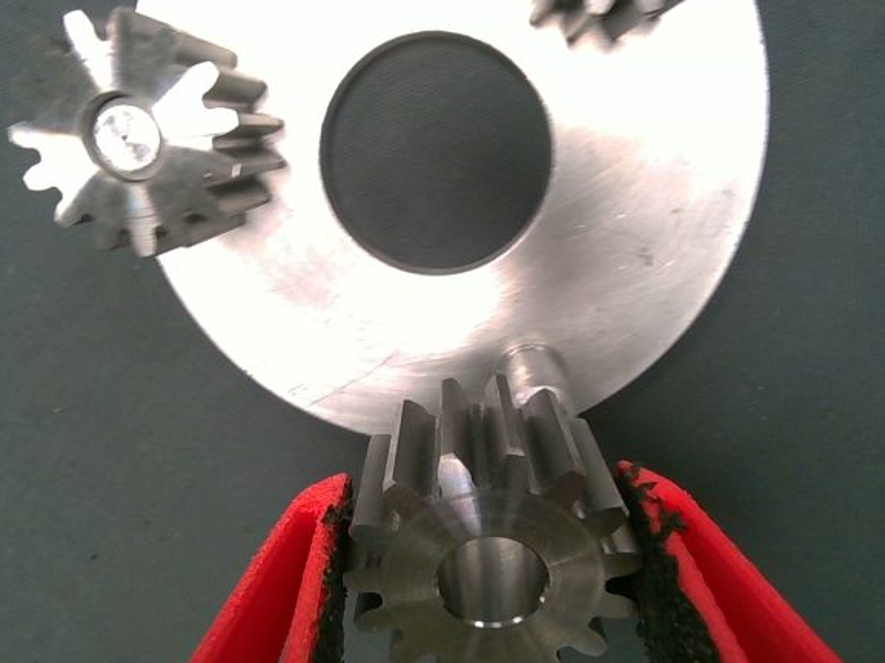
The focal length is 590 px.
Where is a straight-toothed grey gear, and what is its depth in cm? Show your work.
Location: (146, 132)
Edge pixels: (104, 247), (192, 37)
Size in the image = sqrt((192 - 104)^2 + (247 - 37)^2) = 228 px
True size: about 4.1 cm
Depth = focal length * true size / size in the image = 590 * 4.1 / 228 = 10.6 cm
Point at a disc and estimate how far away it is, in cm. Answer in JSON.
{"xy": [344, 332], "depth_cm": 14.0}
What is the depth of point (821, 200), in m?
0.130
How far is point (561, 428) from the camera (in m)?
0.085
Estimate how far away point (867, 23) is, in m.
0.123
